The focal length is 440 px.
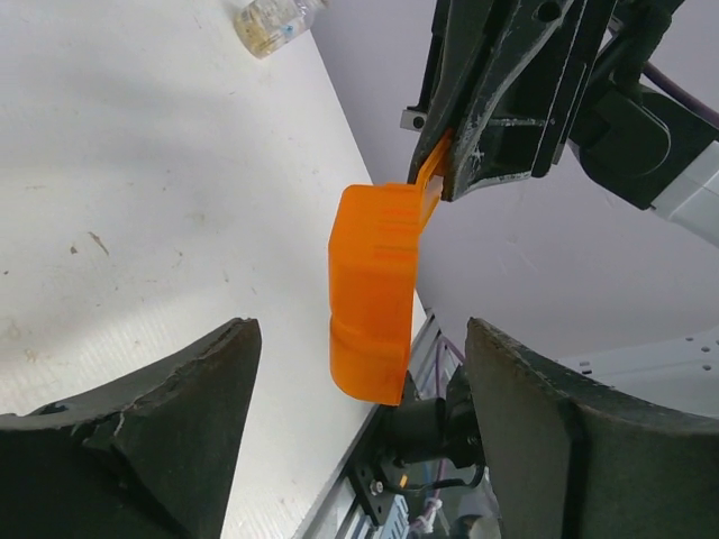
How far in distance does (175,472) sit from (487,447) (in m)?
0.080

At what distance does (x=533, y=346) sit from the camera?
72.0 centimetres

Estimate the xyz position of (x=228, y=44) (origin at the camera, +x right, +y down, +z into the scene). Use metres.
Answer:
(-0.132, -0.231, 0.438)

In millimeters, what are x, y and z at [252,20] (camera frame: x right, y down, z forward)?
(-112, -263, 453)

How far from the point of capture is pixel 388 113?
68.9cm

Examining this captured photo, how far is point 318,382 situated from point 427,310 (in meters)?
0.382

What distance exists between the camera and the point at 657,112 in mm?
245

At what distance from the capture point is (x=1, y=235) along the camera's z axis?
0.677 ft

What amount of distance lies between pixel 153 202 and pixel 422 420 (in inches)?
12.56

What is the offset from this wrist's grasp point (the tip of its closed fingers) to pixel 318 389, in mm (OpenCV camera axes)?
(-37, 85, 244)

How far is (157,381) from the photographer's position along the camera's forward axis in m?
0.088

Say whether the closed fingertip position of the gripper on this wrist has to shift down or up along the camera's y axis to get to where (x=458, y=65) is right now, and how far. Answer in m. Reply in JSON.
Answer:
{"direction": "up", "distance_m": 0.092}

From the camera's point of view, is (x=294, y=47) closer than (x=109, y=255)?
No

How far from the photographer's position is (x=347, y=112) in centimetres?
70.6

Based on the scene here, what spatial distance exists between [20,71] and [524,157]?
271 millimetres

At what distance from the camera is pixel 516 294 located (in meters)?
0.707

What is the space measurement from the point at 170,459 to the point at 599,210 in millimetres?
681

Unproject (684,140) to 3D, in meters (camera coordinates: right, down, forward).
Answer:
(0.186, -0.076, 0.250)

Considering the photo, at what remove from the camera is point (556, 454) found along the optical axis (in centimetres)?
7.7

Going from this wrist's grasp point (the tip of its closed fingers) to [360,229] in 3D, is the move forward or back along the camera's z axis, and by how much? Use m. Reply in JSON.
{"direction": "back", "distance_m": 0.041}

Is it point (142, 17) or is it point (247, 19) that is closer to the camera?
point (142, 17)

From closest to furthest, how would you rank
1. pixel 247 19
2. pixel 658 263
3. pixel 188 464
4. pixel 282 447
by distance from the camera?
1. pixel 188 464
2. pixel 282 447
3. pixel 247 19
4. pixel 658 263

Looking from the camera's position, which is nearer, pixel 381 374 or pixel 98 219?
pixel 381 374

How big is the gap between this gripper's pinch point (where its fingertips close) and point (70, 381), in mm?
159

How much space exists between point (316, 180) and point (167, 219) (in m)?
0.244

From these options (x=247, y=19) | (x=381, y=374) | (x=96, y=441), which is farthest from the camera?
(x=247, y=19)

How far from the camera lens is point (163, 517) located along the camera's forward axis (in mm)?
82
